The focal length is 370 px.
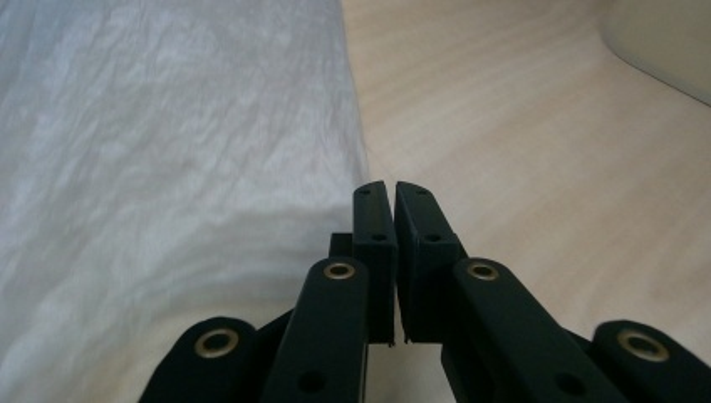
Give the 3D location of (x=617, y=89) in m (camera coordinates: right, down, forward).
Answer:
(0.123, -0.053, 0.170)

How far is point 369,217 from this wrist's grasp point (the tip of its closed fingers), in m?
0.03

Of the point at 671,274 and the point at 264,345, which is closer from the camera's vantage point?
the point at 264,345

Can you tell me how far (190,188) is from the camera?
0.12 metres

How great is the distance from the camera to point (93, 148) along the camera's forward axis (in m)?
0.13

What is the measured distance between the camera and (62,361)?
0.10m

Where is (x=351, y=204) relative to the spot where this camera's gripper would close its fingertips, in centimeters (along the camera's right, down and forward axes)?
(-1.1, -0.7, 1.3)

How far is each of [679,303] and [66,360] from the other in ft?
0.60

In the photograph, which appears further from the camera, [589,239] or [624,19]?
[624,19]

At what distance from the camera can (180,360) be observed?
5.4 centimetres

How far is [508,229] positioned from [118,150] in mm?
142

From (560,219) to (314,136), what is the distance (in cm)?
9.6

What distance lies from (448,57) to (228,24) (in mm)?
105

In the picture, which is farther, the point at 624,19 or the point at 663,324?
the point at 624,19

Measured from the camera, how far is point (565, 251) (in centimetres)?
12.4

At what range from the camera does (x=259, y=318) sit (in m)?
0.10

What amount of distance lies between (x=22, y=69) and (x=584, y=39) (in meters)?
0.26

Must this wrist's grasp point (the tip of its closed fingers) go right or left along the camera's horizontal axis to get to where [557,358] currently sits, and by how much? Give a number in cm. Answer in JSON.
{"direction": "right", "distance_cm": 1.9}

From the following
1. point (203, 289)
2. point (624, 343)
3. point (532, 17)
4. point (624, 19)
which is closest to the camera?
point (624, 343)

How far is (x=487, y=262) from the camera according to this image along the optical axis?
73 mm

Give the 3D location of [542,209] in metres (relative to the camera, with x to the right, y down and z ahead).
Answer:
(0.068, 0.003, 0.132)

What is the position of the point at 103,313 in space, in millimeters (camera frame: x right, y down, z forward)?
(-72, 32, 103)

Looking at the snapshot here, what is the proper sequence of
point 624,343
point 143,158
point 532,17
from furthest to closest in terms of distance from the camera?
point 532,17
point 143,158
point 624,343

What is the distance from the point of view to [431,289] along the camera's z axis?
0.252 ft

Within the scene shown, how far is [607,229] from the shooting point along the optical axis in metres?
0.13

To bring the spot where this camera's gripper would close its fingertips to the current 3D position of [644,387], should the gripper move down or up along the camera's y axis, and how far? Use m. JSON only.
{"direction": "down", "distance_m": 0.018}

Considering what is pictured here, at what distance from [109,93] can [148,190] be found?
0.05 m
